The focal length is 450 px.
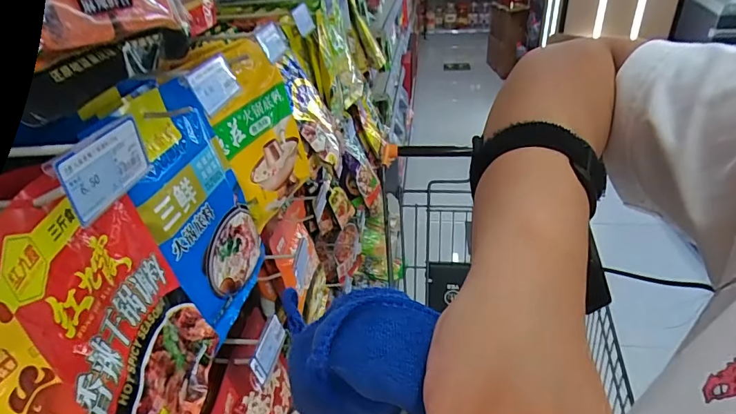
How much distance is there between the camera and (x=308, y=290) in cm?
100.5

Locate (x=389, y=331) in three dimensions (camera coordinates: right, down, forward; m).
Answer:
(0.008, 0.050, 0.180)

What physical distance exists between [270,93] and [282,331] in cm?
34.7

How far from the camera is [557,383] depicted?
0.14 m

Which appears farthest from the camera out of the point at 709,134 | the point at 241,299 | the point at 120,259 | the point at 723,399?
the point at 241,299

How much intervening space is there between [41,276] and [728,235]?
409 mm

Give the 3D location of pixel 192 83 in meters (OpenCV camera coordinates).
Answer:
(-0.156, -0.109, 0.398)

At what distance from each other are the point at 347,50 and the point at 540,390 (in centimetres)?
136.8

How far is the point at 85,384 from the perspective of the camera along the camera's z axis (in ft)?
1.03

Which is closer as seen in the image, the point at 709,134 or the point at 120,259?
the point at 709,134

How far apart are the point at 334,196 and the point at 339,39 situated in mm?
467

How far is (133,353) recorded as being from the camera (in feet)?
1.21

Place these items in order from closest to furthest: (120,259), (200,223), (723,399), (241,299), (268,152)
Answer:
(723,399) < (120,259) < (200,223) < (241,299) < (268,152)

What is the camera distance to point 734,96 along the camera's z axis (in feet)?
0.74

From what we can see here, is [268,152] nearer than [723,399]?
No

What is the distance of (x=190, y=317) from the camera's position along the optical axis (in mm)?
477

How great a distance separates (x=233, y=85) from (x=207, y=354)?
292mm

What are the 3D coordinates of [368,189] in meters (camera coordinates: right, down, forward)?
(0.001, -0.058, 1.475)

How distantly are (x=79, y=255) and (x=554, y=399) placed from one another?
0.34 meters

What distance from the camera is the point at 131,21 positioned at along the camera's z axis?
34.2 cm

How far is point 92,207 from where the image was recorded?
0.27m

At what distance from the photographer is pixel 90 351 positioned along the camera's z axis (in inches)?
12.79
